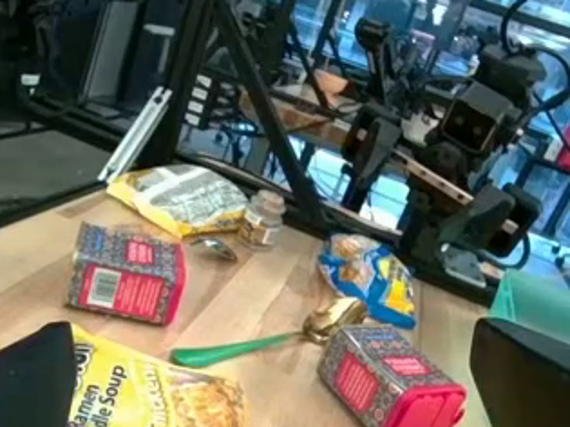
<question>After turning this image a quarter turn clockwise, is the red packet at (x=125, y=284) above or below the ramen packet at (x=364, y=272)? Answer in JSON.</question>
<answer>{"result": "above"}</answer>
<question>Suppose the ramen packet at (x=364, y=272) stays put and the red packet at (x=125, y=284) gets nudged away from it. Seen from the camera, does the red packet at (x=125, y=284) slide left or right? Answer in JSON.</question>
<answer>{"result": "left"}</answer>
